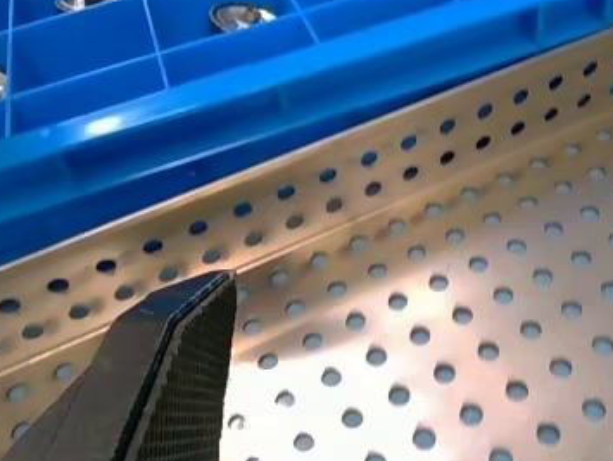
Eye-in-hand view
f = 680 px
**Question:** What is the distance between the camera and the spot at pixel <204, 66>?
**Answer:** ~273 millimetres.

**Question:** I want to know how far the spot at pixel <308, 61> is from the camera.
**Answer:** ~219 millimetres.

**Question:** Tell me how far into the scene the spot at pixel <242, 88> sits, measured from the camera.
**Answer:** ~216 millimetres.

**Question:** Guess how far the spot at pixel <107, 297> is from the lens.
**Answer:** ~229 millimetres.

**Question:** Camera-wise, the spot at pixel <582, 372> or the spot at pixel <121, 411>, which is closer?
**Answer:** The spot at pixel <121, 411>.

